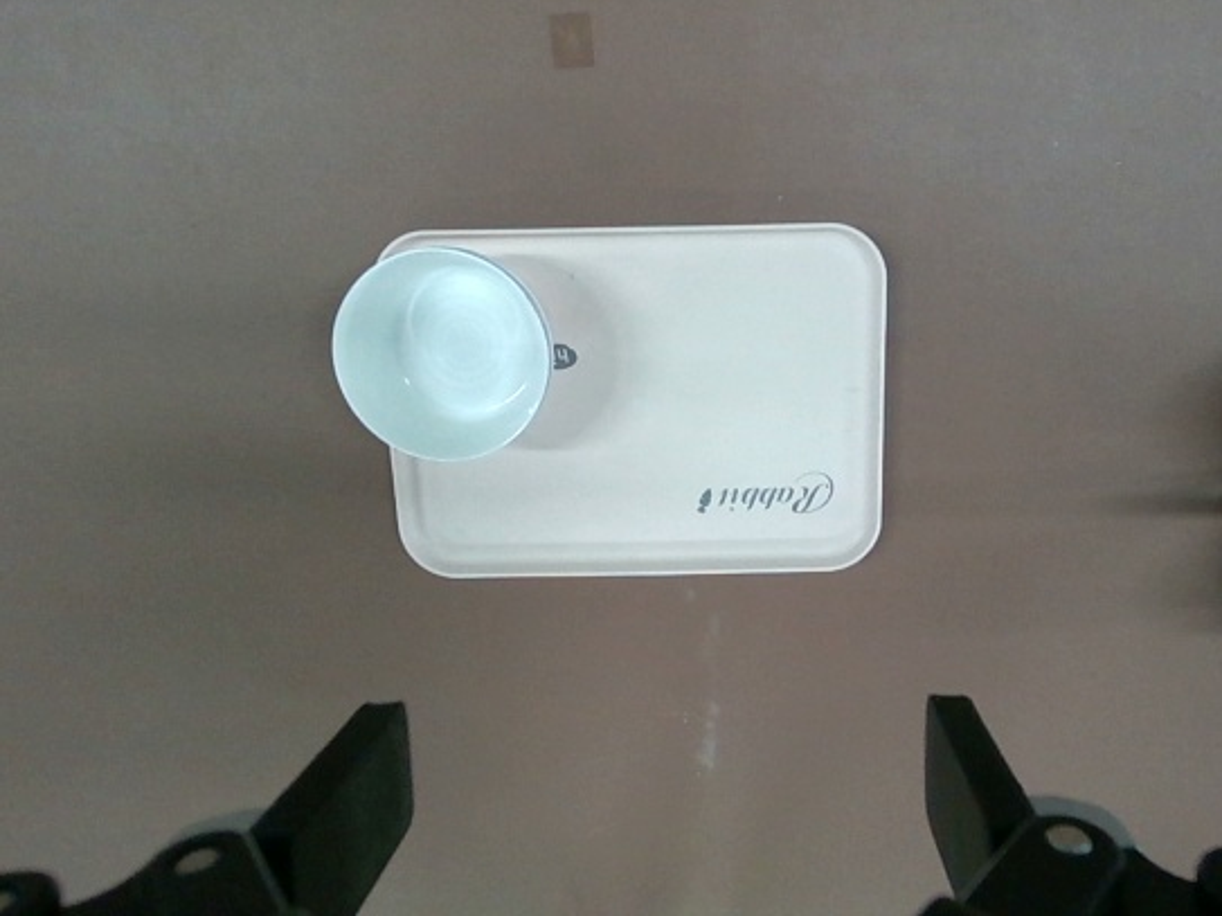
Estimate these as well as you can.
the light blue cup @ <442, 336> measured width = 117 mm
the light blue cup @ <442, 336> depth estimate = 518 mm
